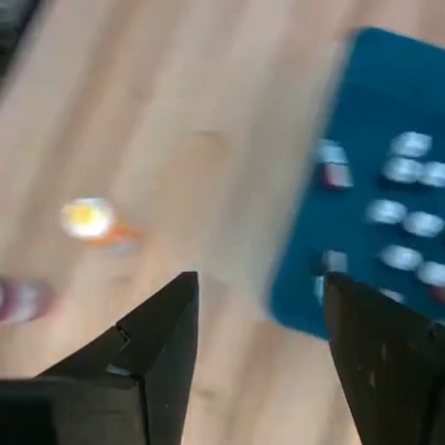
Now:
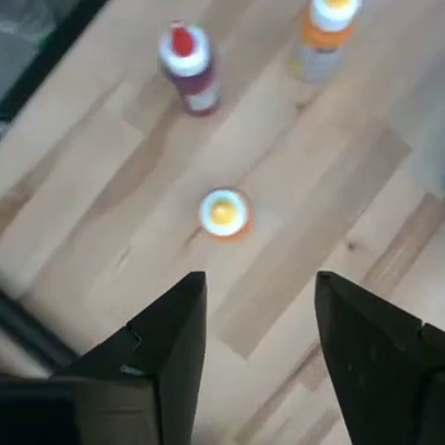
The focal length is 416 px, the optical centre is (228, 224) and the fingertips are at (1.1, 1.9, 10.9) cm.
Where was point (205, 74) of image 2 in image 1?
[6, 305]
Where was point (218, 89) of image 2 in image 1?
[37, 298]
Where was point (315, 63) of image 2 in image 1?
[120, 243]
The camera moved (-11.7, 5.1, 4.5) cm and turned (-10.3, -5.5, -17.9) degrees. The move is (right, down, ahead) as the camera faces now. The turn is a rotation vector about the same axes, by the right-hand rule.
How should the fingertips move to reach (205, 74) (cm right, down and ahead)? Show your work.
Match in image 1: (6, 305)
Lens distortion: small
Without the rotation = (6, 305) rotated by (10.3, 5.5, 17.9) degrees = (53, 166)
Parallax in x = 53 - 205 = -152 px
Pixels from centre = 53 - 228 = -175 px
Depth = (focal length * move right - pixels from centre * move ahead) / parallax = (416 * (-11.7) - (-175) * 4.5) / (-152) = (-4867.2 - (-787.5)) / (-152) = -4079.7 / (-152) = 26.8 cm
Right of the camera = (x - centre x) * depth / focal length = (205 - 228) * 26.8 / 416 = -1.5 cm
Down from the camera = (y - centre y) * depth / focal length = (74 - 224) * 26.8 / 416 = -9.7 cm
Offset = (right, down, depth) - fingertips = (-1.5, -9.7, 26.8) - (1.1, 1.9, 10.9) = (-2.6, -11.6, 15.9) cm
Would closing now pinch that exact spot? no
